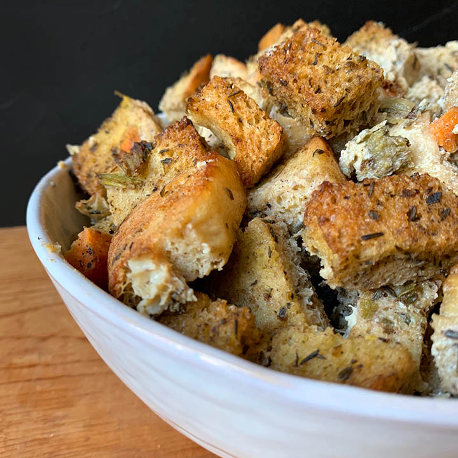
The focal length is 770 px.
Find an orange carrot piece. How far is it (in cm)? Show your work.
Location: (91, 256)
Endpoints: (84, 228), (101, 287)
Apparent span = √((101 − 84)² + (287 − 228)²) = 61 px
Real span ≈ 1.5 cm
Depth = focal length × real span / apparent span = 770 × 1.5 / 61 = 18.9 cm
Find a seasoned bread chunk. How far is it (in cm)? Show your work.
Location: (177, 236)
Endpoints: (123, 301), (234, 166)
Apparent span = √((234 − 123)² + (301 − 166)²) = 175 px
Real span ≈ 3.6 cm
Depth = focal length × real span / apparent span = 770 × 3.6 / 175 = 15.8 cm
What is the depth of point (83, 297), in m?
0.156
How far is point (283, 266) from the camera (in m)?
0.168
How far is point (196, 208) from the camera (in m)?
0.158
